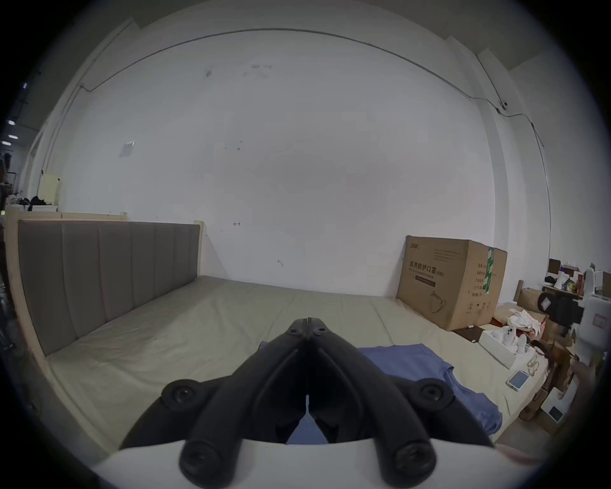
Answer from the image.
How much distance separates the camera from the surface at (320, 313)? No need to be exact. Tell me briefly.
33 in, roughly.
Give me the depth of the surface at (420, 173). No need to be exact. Tell me briefly.
Maybe 48 in.
Now determine: the surface at (193, 287) or the surface at (438, 212), which is farther from the camera? Tell me briefly.
The surface at (438, 212), I'd say.
